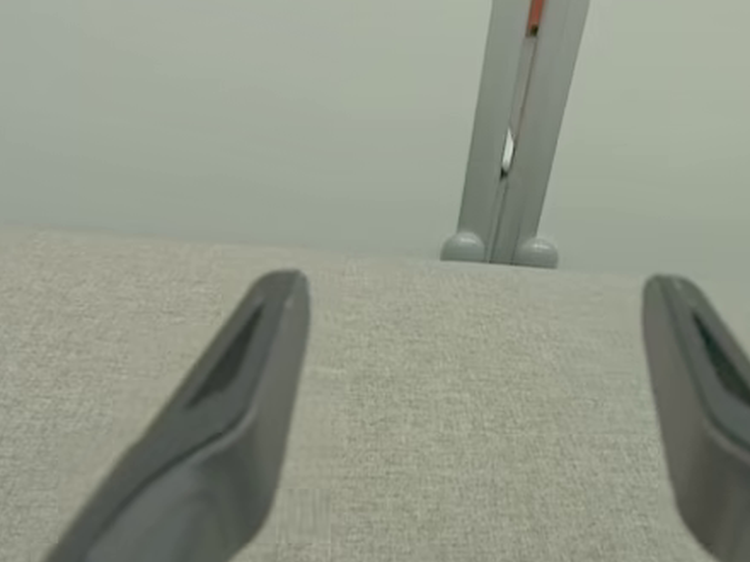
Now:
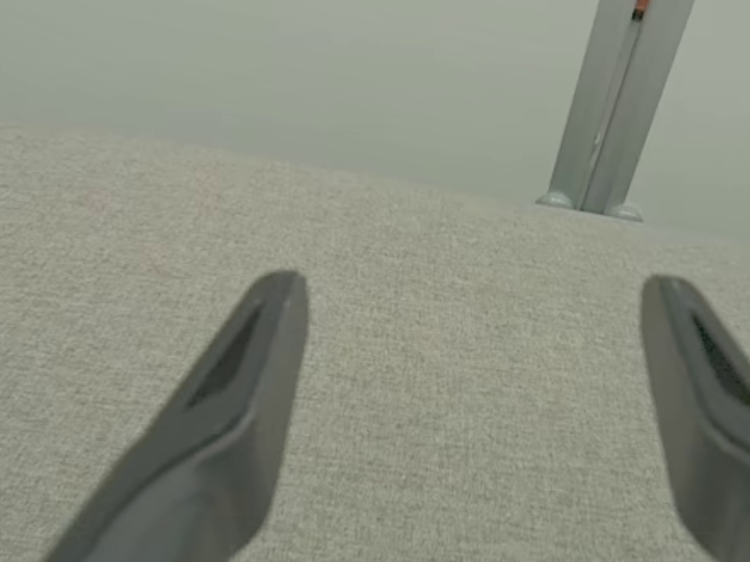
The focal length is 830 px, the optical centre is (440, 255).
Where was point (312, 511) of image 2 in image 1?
out of view
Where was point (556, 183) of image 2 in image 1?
[463, 222]
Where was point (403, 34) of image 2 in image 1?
[287, 85]
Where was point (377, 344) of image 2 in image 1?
hidden
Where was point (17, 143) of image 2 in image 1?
out of view
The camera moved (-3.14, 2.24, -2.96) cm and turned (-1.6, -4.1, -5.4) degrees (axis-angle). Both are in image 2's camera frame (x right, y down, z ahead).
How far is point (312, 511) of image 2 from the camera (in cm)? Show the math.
Match in image 1: out of view, so can't triangulate
Depth ≈ 24.4 cm
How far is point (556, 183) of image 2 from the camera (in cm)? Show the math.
Match in image 1: (463, 222)
Lens distortion: small
Corrected for the turn = (463, 222) rotated by (1.6, 4.1, 5.4) degrees = (527, 204)
Disparity in x = 527 - 556 = -29 px
Pixels from centre = 527 - 440 = 87 px
Depth = (focal length * move right - pixels from centre * move ahead) / disparity = (830 * (-3.14) - 87 * (-2.96)) / (-29) = (-2606.2 - (-257.52)) / (-29) = -2348.68 / (-29) = 81.0 cm
